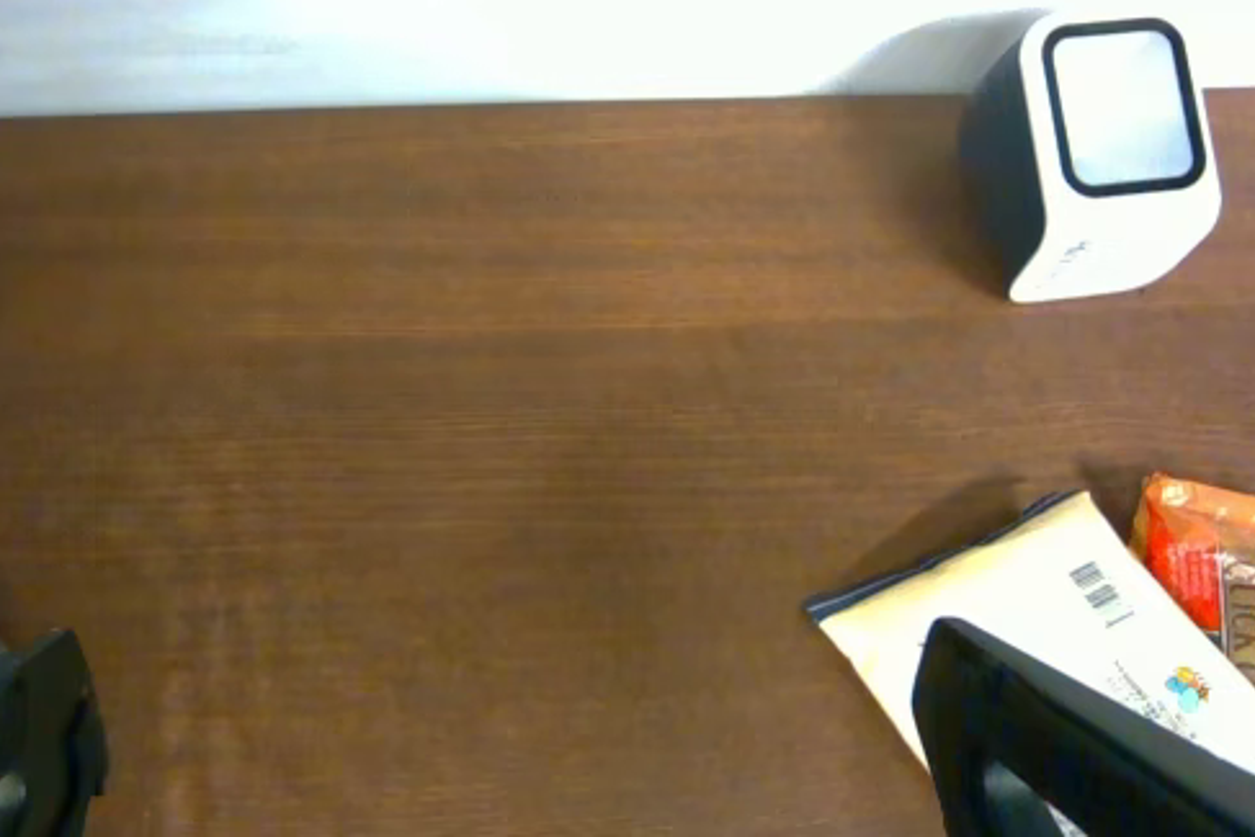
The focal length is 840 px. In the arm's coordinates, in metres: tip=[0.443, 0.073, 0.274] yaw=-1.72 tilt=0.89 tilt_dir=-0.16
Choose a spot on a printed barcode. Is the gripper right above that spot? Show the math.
Printed barcode: pixel (1088, 578)
Spot straight below the gripper: (500, 739)
Gap right in the image ~ 0.246 m
Gap up in the image ~ 0.061 m
Image right, in the arm's axes = (cos(yaw), sin(yaw)) = (cos(-1.72), sin(-1.72)) = (-0.149, -0.989)
Image up, in the arm's axes = (-sin(yaw), cos(yaw)) = (0.989, -0.149)
Move = gap right * image right + gap up * image up = 0.246 * (-0.149, -0.989) + 0.061 * (0.989, -0.149) = (0.024, -0.252) m
Goal = tip + move = (0.443, 0.073) + (0.024, -0.252) = (0.467, -0.179) m
Length of the move = sqrt(0.024**2 + (-0.252)**2) = 0.253 m
Lined up (within 0.02 m)? 0.253 >= 0.02, so no
